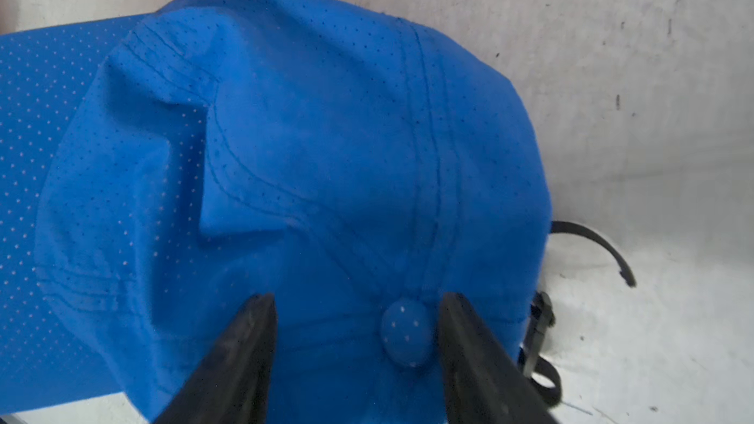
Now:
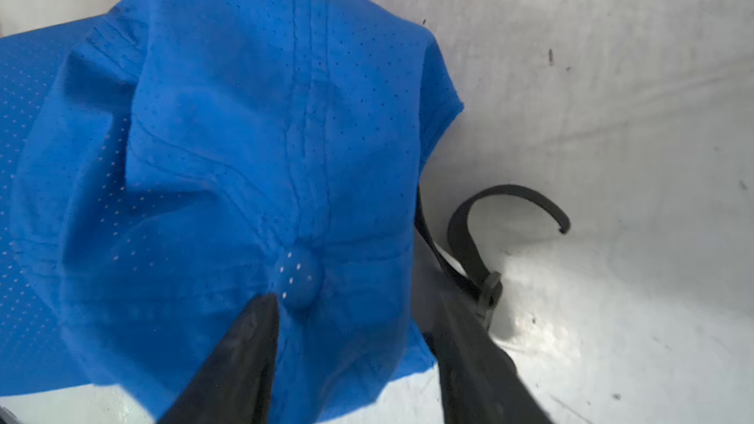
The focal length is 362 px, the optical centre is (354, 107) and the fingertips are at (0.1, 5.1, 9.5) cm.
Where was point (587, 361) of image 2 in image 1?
[629, 376]
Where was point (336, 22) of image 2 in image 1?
[454, 76]
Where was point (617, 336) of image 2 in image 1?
[658, 355]
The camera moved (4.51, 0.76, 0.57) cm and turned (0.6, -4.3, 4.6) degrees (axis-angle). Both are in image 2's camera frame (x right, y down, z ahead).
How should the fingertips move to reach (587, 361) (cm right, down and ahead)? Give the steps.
Match in image 1: (629, 376)
Lens distortion: small
Without the rotation = (629, 376) rotated by (-0.6, 4.3, -4.6) degrees = (700, 374)
Disparity in x = 700 - 587 = 113 px
Pixels from centre = 700 - 354 = 346 px
Depth = (focal length * move right - pixels from centre * move ahead) / disparity = (362 * 4.51 - 346 * 0.57) / 113 = (1632.62 - 197.22) / 113 = 1435.4 / 113 = 12.7 cm
Right of the camera: about 8.2 cm
Down from the camera: about 8.3 cm
From the fingertips = (right, down, depth) - fingertips = (8.2, 8.3, 12.7) - (0.1, 5.1, 9.5) = (8.1, 3.2, 3.2) cm
Between the fingers? no
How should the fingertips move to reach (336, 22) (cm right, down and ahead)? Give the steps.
Match in image 1: (454, 76)
Lens distortion: small
Without the rotation = (454, 76) rotated by (-0.6, 4.3, -4.6) degrees = (481, 70)
Disparity in x = 481 - 336 = 145 px
Pixels from centre = 481 - 354 = 127 px
Depth = (focal length * move right - pixels from centre * move ahead) / disparity = (362 * 4.51 - 127 * 0.57) / 145 = (1632.62 - 72.39) / 145 = 1560.23 / 145 = 10.8 cm
Right of the camera: about -0.5 cm
Down from the camera: about -2.3 cm
From the fingertips = (right, down, depth) - fingertips = (-0.5, -2.3, 10.8) - (0.1, 5.1, 9.5) = (-0.6, -7.4, 1.3) cm
Between the fingers? no
